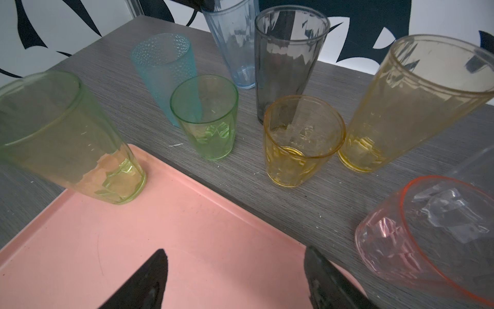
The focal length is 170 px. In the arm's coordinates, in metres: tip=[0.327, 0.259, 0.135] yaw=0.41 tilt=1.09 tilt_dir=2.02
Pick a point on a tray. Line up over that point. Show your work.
Tray: at (69, 260)
Spot straight below the gripper: (242, 271)
Gap right in the image ≈ -0.206 m
Gap up in the image ≈ 0.012 m
Image right, in the arm's axes = (cos(yaw), sin(yaw)) = (cos(0.41), sin(0.41)) = (0.917, 0.399)
Image up, in the arm's axes = (-sin(yaw), cos(yaw)) = (-0.399, 0.917)
Move = gap right × image right + gap up × image up = -0.206 × (0.917, 0.399) + 0.012 × (-0.399, 0.917) = (-0.194, -0.071) m
Target = tip + move = (0.327, 0.259) + (-0.194, -0.071) = (0.133, 0.188) m
Distance to move = √((-0.194)² + (-0.071)²) = 0.207 m
Lined up to begin with (within 0.02 m)? 0.207 ≥ 0.02, so no
